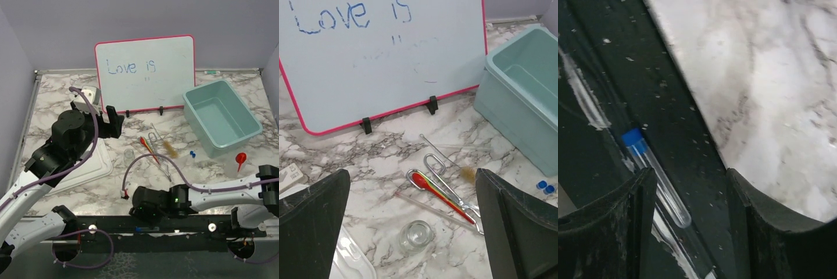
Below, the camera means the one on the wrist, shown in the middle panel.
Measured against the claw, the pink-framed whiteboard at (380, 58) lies left.
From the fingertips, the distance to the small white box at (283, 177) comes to 35.9 cm.
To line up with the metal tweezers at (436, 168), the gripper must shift right.
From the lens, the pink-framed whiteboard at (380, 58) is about 47.2 cm away.
